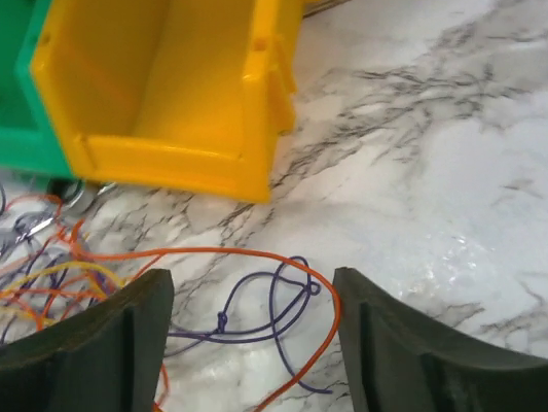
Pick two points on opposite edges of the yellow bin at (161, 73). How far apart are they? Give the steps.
Actual size ≈ 13.3 cm
Edge pixels: (34, 55), (294, 90)
Apparent size = √((294 − 34)² + (90 − 55)²) = 262 px
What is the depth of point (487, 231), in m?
0.206
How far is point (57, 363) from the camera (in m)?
0.070
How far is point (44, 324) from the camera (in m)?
0.257
